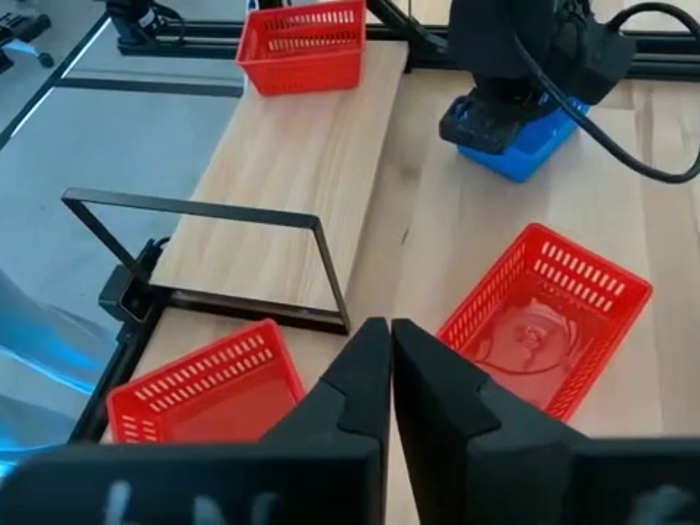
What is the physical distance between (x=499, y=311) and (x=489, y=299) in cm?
2.9

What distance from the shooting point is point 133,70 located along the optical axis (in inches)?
92.63

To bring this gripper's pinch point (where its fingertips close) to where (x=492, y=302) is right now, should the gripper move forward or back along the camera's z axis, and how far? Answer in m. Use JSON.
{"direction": "forward", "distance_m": 0.325}

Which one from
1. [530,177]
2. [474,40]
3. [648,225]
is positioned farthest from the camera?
[530,177]

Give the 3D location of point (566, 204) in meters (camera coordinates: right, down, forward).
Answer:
(0.232, -0.062, 0.498)

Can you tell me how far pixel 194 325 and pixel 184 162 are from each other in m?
1.603

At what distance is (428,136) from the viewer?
1.898 feet

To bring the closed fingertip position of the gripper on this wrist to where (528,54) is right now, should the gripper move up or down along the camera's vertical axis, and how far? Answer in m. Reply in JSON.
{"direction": "up", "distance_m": 0.144}

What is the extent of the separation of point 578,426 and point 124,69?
8.701 ft

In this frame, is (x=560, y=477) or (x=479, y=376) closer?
(x=560, y=477)

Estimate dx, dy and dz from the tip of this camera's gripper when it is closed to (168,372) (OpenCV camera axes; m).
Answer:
(-0.165, 0.076, 0.289)

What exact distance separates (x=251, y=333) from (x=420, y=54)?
45.3cm

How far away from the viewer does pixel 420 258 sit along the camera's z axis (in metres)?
0.487

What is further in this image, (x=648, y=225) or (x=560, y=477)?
(x=648, y=225)

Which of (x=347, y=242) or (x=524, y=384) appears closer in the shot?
(x=524, y=384)

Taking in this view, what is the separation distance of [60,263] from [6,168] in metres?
0.730

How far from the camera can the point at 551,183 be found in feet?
1.695

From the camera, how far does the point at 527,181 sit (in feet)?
1.712

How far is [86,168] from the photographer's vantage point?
199.5 centimetres

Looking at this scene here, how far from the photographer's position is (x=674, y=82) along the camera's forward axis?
22.53 inches

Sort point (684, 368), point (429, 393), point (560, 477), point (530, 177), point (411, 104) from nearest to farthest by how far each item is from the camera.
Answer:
point (560, 477) → point (429, 393) → point (684, 368) → point (530, 177) → point (411, 104)

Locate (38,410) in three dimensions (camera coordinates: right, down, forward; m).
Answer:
(-0.722, 0.344, 1.073)

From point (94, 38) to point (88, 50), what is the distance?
0.348 feet

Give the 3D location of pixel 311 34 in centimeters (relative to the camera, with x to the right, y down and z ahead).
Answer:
(-5.0, -29.9, 60.8)

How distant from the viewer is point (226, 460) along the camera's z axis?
1.30 inches

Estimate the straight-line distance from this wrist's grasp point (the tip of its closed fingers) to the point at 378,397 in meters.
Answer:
0.044

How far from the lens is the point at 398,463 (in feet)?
1.257
